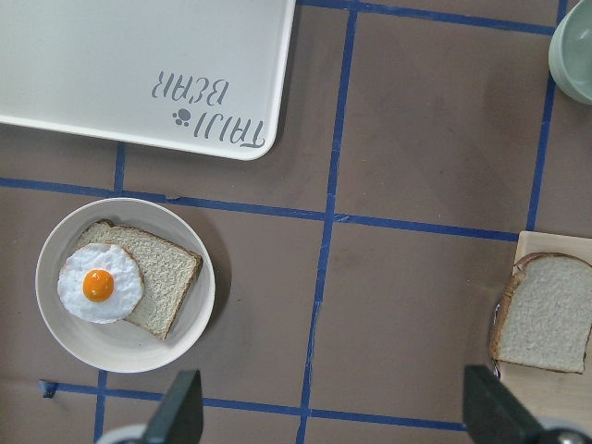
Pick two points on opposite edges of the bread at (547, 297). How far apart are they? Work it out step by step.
Real size ≈ 13.7 cm
Edge pixels: (534, 367), (556, 252)
Apparent size = √((556 − 534)² + (367 − 252)²) = 117 px
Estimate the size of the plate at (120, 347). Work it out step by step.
Real size ≈ 19.9 cm
Edge pixels: (35, 285), (214, 285)
Apparent size = 214 − 35 = 179 px
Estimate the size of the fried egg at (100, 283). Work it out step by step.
Real size ≈ 9.6 cm
Edge pixels: (57, 283), (142, 283)
Apparent size = 142 − 57 = 85 px
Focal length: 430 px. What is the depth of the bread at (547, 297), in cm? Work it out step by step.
Depth = focal length × real size / apparent size = 430 × 13.7 / 117 = 50.4 cm
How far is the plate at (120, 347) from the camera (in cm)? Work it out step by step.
Depth = focal length × real size / apparent size = 430 × 19.9 / 179 = 47.8 cm
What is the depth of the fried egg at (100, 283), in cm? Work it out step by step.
Depth = focal length × real size / apparent size = 430 × 9.6 / 85 = 48.6 cm
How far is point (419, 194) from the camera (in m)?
0.504
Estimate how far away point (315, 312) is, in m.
0.514
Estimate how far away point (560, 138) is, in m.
0.500
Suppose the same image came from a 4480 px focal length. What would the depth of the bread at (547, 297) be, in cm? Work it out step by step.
Depth = focal length × real size / apparent size = 4480 × 13.7 / 117 = 524.6 cm
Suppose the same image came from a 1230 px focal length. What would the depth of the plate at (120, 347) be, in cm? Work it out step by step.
Depth = focal length × real size / apparent size = 1230 × 19.9 / 179 = 136.7 cm
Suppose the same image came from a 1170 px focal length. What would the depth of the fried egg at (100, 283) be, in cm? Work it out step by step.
Depth = focal length × real size / apparent size = 1170 × 9.6 / 85 = 132.1 cm
